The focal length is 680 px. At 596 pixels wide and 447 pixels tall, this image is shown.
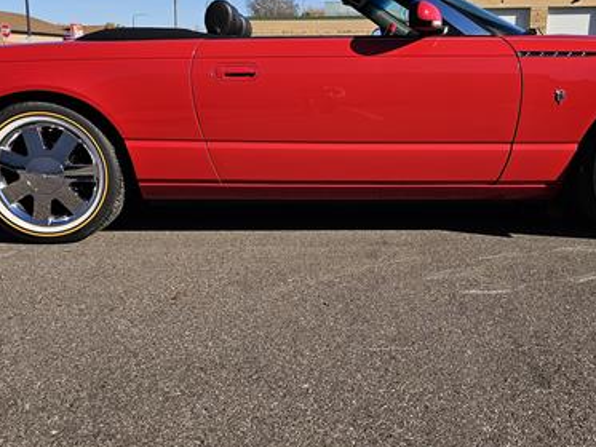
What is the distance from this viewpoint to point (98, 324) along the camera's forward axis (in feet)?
8.58

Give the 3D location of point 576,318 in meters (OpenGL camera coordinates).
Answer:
(1.07, -0.37, -2.59)

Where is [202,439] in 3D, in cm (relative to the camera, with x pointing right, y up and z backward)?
(-25, -58, -183)

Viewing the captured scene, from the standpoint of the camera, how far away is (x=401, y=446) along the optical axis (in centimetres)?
178

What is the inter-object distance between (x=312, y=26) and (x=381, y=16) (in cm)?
81

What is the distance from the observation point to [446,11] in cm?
354

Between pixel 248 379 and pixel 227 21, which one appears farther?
pixel 227 21

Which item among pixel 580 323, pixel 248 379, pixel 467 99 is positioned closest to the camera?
pixel 248 379

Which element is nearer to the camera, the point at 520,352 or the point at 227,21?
the point at 520,352

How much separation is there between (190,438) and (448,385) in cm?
79

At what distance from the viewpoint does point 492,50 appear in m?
3.36

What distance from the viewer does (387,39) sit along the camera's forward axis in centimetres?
338

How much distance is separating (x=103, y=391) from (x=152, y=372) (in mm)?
171

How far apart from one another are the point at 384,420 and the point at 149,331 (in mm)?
1028

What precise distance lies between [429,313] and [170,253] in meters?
1.44

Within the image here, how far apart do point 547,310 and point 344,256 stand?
1.06 metres

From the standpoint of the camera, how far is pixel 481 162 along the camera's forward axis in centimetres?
347

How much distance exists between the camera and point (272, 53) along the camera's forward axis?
133 inches

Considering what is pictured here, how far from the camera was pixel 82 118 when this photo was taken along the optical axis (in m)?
3.52

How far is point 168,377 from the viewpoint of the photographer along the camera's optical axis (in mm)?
2184

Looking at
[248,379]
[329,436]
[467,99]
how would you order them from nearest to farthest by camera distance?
[329,436]
[248,379]
[467,99]

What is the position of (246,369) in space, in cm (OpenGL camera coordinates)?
(-16, -47, -222)

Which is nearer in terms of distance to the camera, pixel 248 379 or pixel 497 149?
pixel 248 379
